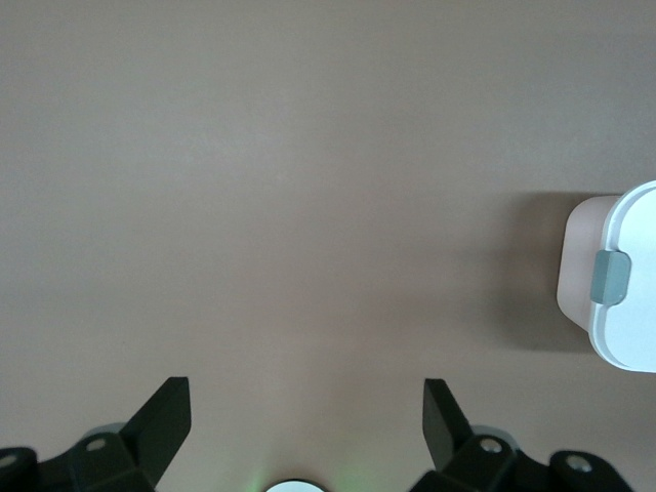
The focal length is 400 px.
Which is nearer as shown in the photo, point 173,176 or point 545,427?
point 173,176

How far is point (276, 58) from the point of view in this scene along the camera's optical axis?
0.59 meters

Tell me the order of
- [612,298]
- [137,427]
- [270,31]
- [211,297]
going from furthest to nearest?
[211,297]
[270,31]
[612,298]
[137,427]

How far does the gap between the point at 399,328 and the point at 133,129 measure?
1.720 ft

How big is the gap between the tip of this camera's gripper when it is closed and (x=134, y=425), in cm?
6.8

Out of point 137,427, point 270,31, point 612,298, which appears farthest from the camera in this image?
point 270,31

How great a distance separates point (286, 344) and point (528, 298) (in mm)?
400

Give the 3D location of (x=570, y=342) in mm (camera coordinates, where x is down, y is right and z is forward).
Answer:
(152, 392, 647)

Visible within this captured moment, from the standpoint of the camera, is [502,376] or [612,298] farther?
[502,376]

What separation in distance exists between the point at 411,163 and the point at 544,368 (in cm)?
40.5

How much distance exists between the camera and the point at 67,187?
2.060ft

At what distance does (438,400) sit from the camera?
0.428 feet

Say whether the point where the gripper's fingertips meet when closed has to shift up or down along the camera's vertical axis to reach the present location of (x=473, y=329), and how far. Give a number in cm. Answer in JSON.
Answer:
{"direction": "down", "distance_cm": 6.7}

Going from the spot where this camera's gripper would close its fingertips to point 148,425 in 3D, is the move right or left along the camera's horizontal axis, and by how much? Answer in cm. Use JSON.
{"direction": "left", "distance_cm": 4.4}

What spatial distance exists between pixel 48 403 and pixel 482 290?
765 mm

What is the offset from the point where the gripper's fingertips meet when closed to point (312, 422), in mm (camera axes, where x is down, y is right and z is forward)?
(234, -23, 516)

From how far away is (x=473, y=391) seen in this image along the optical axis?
2.179ft

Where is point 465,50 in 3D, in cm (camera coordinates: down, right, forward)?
(-29.5, 19.9, 58.2)

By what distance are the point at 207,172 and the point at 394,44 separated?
34.1 cm

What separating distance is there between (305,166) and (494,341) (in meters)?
0.42

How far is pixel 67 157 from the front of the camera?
2.036 ft

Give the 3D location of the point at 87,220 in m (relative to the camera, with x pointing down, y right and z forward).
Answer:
(-0.048, -0.393, 0.636)

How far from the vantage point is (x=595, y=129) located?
1.948 feet

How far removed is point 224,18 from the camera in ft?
1.91

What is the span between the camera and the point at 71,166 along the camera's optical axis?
623 millimetres

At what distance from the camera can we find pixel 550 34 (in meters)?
0.57
